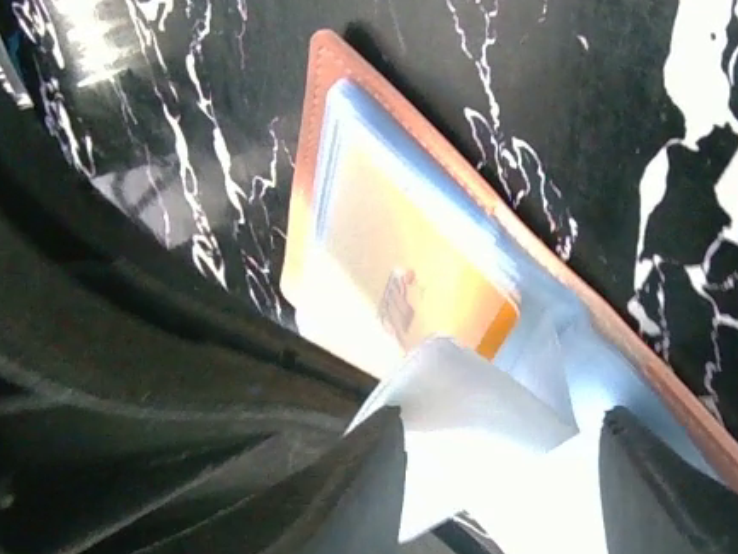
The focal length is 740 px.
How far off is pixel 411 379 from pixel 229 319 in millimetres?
35

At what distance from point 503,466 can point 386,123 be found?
0.249 feet

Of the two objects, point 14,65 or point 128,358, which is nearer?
point 128,358

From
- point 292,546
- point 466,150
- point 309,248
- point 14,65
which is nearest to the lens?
point 292,546

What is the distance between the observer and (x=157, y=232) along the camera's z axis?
1.176 feet

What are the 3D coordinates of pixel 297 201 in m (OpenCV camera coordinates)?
(-0.019, -0.021, 0.218)

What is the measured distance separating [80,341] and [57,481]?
39 mm

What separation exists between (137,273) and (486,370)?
62 mm

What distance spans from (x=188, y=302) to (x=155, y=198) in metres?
0.22

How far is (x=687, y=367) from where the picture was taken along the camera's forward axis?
128 mm

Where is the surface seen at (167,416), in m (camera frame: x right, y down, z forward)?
(-0.029, 0.021, 0.117)

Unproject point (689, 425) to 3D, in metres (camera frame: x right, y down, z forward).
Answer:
(0.061, 0.028, 0.131)

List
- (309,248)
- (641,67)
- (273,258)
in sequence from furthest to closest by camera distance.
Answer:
(273,258) → (309,248) → (641,67)

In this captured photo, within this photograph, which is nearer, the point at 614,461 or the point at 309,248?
the point at 614,461

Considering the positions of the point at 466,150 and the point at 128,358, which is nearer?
the point at 128,358

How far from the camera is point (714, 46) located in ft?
0.32

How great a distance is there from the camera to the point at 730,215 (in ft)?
0.35

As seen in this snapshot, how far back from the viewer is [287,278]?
0.24 metres

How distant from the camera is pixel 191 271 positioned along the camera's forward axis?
0.462ft

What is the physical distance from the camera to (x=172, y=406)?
0.380 ft

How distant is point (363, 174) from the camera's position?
0.17 m

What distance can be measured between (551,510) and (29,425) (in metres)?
0.11

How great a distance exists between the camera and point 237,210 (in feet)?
0.89
